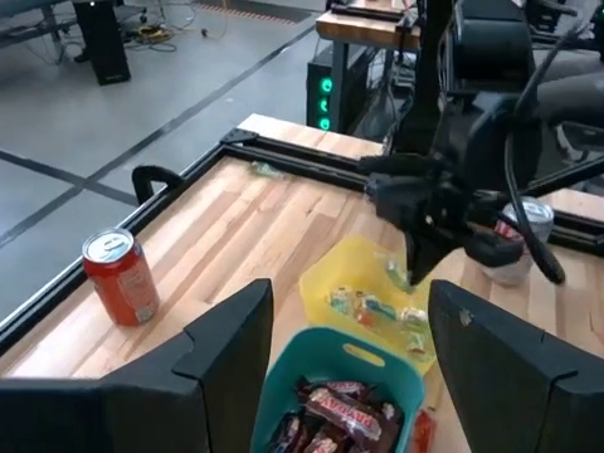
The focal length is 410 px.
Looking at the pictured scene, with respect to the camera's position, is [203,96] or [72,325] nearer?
[72,325]

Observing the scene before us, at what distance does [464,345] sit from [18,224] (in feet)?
7.725

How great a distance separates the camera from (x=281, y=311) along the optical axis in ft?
1.829

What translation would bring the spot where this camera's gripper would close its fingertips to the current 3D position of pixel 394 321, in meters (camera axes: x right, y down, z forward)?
(0.108, 0.106, 0.427)

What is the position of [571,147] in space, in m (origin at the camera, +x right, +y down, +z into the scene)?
(1.310, -0.382, 1.915)

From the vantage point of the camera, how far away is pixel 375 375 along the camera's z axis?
43.6cm

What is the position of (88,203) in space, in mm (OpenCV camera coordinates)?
(-1086, -118, 2115)

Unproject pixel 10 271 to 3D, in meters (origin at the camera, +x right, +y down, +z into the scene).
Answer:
(-1.233, 0.190, 1.760)

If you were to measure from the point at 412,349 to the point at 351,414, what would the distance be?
0.469 feet

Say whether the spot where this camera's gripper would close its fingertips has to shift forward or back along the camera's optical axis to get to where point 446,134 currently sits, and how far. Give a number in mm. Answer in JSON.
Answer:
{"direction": "forward", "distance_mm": 257}

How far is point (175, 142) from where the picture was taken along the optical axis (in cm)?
257.2

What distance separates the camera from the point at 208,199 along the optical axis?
739 millimetres

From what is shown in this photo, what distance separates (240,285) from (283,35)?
4088mm

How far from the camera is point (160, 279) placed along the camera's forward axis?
59.7cm

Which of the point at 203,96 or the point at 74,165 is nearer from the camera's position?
the point at 74,165

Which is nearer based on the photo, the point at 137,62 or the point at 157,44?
the point at 137,62

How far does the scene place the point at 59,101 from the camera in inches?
117.73

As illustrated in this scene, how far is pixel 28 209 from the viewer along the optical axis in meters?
2.077

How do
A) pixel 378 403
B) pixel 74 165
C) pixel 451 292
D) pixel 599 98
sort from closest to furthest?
1. pixel 451 292
2. pixel 378 403
3. pixel 599 98
4. pixel 74 165

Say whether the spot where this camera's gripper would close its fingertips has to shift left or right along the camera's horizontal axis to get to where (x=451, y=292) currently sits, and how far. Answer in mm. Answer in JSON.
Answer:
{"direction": "right", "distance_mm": 20}

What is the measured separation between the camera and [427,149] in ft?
2.113

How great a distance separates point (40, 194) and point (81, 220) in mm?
359

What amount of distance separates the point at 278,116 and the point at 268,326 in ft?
9.382

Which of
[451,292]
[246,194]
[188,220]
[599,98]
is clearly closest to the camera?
[451,292]

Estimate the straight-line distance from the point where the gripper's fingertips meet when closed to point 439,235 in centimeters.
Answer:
32.5

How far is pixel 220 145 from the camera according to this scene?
2.769ft

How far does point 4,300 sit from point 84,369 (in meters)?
1.478
